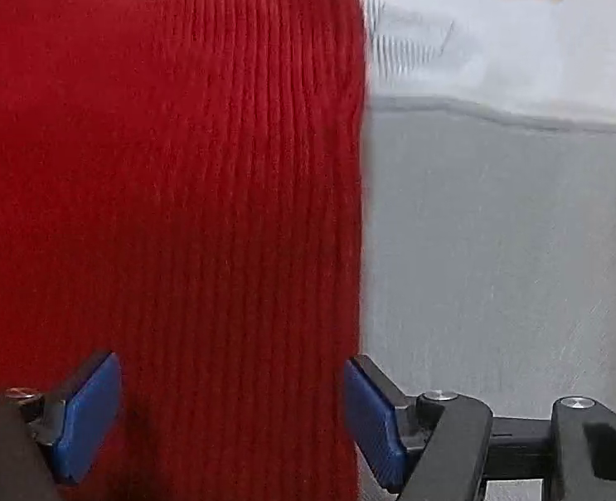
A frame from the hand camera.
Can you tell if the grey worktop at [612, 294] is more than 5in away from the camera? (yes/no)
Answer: yes
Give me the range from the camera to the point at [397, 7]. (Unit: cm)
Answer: about 35.4cm
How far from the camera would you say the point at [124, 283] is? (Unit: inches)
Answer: about 7.6in
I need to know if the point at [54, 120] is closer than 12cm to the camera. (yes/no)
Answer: no
